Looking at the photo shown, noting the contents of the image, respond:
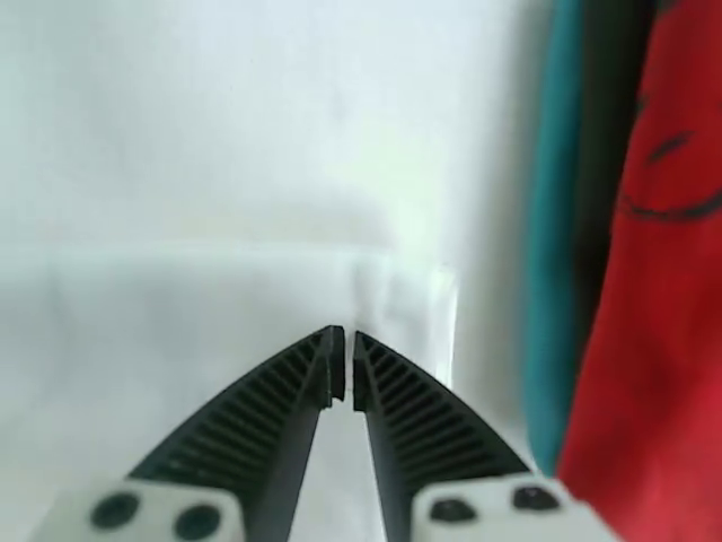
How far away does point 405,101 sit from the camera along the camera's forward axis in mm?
145

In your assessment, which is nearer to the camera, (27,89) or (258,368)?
(258,368)

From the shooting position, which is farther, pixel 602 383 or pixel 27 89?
pixel 27 89

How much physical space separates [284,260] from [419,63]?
0.225 ft

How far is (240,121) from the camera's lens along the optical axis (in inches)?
5.85

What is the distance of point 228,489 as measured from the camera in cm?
8.0

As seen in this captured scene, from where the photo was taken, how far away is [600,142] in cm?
11.8

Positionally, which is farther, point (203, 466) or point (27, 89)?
point (27, 89)

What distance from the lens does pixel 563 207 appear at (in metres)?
0.131

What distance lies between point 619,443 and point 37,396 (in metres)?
0.170

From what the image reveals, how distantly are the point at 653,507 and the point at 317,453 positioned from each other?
0.314ft

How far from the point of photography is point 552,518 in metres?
0.071

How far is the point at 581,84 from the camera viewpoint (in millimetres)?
125

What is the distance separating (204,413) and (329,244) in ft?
0.225

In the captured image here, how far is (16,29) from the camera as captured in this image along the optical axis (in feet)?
0.487

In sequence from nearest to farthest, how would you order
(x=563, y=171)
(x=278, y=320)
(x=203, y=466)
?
1. (x=203, y=466)
2. (x=563, y=171)
3. (x=278, y=320)

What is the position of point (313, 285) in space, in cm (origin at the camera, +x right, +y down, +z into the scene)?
(-1.8, 0.4, 15.4)

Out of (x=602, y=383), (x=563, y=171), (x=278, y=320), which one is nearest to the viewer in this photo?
(x=602, y=383)

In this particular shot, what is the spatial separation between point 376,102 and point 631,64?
0.065m

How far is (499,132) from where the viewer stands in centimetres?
14.4

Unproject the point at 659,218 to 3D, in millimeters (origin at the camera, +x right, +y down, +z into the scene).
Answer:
(56, -10, 100)

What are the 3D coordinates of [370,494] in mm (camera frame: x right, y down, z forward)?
(0, 71, 162)

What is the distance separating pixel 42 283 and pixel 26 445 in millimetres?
55
